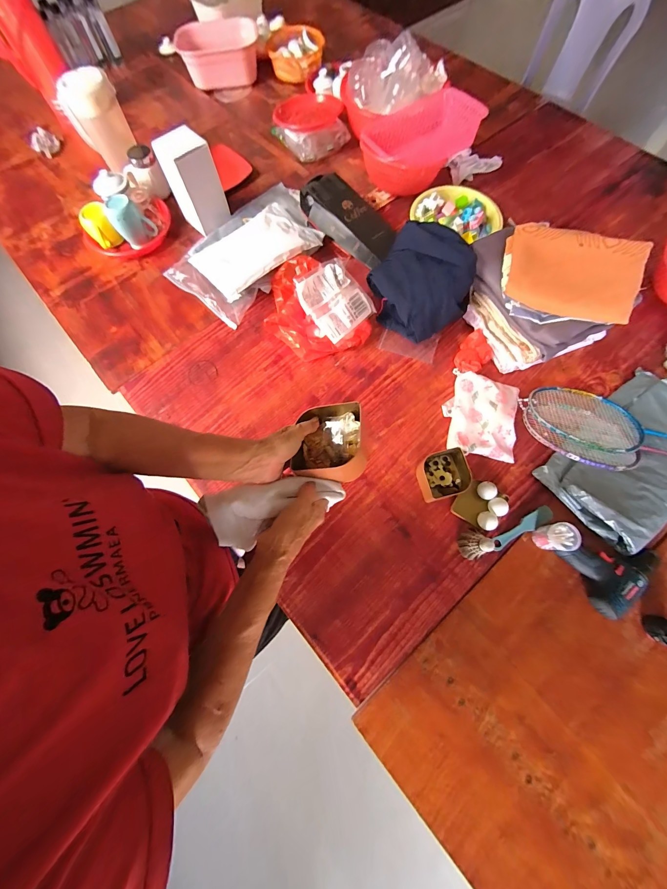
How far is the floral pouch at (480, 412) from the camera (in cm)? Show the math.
Endpoints: (480, 374), (480, 456)
Physical size ≈ 19.5 cm
Size in pixels = 456 − 374 = 82 px
Focal length ≈ 310 px
Depth = focal length × physical size / size in pixels = 310 × 19.5 / 82 = 73.7 cm
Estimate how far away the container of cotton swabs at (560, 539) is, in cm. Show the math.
Endpoints: (531, 537), (582, 537)
Physical size ≈ 10.3 cm
Size in pixels = 582 − 531 = 51 px
Depth = focal length × physical size / size in pixels = 310 × 10.3 / 51 = 62.6 cm
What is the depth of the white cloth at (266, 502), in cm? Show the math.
Endpoints: (217, 543), (338, 483)
Physical size ≈ 17.8 cm
Size in pixels = √((338 − 217)² + (543 − 483)²) = 135 px
Depth = focal length × physical size / size in pixels = 310 × 17.8 / 135 = 40.9 cm
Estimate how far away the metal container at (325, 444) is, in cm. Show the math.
Endpoints: (342, 403), (342, 484)
Physical size ≈ 11.6 cm
Size in pixels = 484 − 403 = 81 px
Depth = focal length × physical size / size in pixels = 310 × 11.6 / 81 = 44.4 cm
